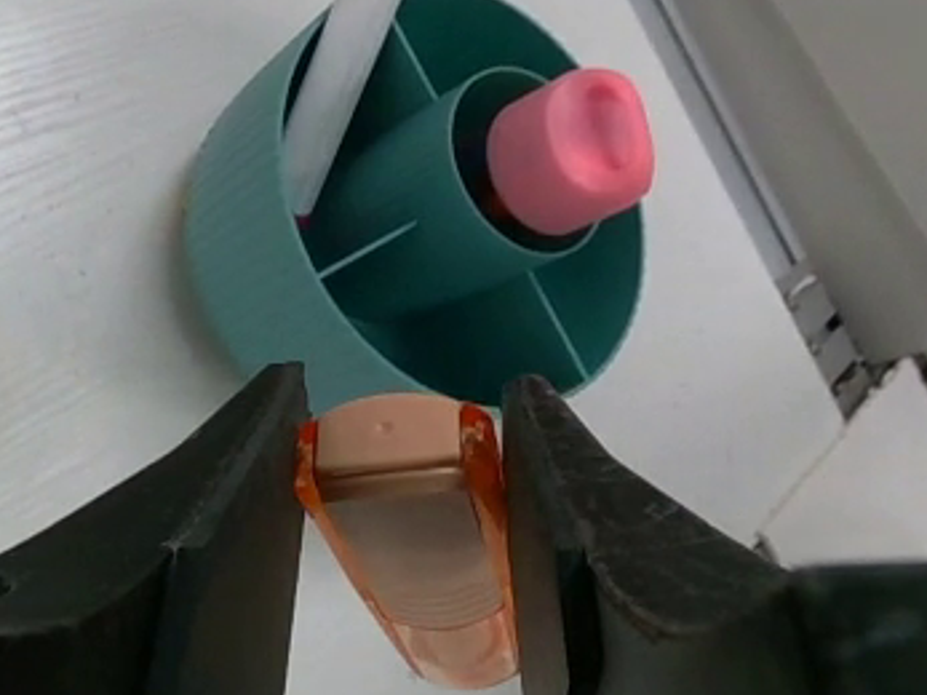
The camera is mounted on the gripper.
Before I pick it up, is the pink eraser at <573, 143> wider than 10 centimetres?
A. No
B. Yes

A

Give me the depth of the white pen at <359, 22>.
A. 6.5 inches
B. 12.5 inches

B

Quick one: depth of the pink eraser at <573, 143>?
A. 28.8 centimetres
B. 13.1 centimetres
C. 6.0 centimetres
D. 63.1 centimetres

A

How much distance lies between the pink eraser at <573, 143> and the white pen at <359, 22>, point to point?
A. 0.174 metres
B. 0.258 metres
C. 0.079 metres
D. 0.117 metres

C

